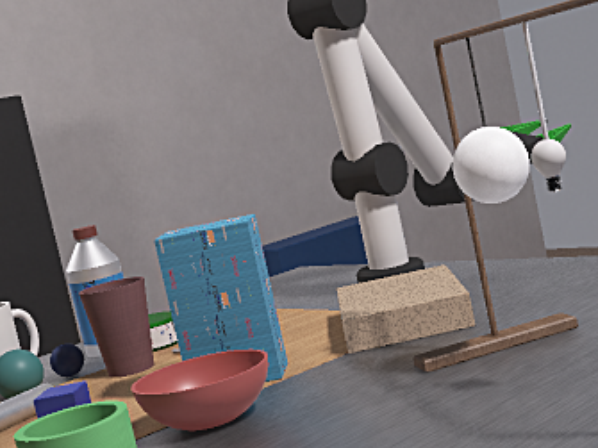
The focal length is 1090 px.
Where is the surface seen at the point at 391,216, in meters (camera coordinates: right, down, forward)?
(0.119, -0.009, 1.390)

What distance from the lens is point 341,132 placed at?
1383mm

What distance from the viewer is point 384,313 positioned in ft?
3.687

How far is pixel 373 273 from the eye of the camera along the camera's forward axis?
1.384 metres

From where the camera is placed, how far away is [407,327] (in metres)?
1.125

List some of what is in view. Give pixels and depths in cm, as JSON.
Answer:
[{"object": "box", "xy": [404, 307], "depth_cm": 112.3}, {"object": "bowl", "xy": [202, 400], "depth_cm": 93.7}, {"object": "ball", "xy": [491, 165], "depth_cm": 90.3}]

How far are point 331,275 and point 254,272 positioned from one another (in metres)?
0.584

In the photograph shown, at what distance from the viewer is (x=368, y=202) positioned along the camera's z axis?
4.546 feet

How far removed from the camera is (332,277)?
1632mm

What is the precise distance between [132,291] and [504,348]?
0.453 meters

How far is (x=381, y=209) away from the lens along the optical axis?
138.4cm

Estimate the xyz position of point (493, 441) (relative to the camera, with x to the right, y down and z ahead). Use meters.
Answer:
(0.139, 0.156, 0.774)

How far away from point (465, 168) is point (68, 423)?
0.402 m

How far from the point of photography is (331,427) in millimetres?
897

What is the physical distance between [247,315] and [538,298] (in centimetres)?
33.2
